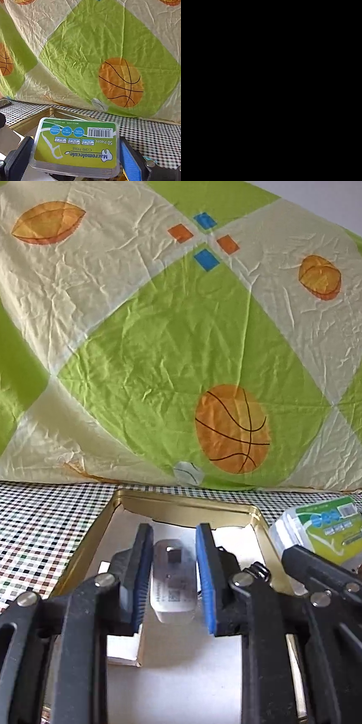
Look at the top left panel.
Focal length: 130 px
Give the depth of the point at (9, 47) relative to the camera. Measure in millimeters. Somewhere near 441 millimeters.
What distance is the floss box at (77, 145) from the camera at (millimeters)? 95 millimeters or so.
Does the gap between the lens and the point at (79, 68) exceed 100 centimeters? No
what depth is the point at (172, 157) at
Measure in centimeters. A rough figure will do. The camera is 23 centimeters from the point at (172, 157).
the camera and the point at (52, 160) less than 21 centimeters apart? Yes
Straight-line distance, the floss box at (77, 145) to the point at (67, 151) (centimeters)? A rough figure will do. The distance is about 1 centimeter.
